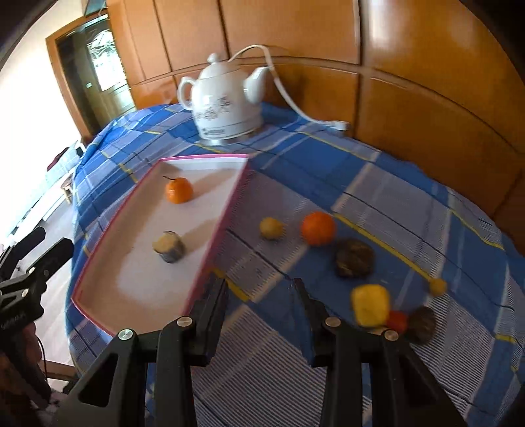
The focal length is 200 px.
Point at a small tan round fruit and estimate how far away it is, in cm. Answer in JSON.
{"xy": [272, 229], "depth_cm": 22.8}
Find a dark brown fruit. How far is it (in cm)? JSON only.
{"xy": [354, 255], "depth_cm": 19.4}
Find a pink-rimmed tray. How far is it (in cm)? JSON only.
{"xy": [126, 286], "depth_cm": 21.6}
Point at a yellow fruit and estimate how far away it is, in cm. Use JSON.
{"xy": [370, 300], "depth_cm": 16.3}
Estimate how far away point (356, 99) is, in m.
0.317
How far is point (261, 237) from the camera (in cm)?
24.5
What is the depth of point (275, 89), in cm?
43.0
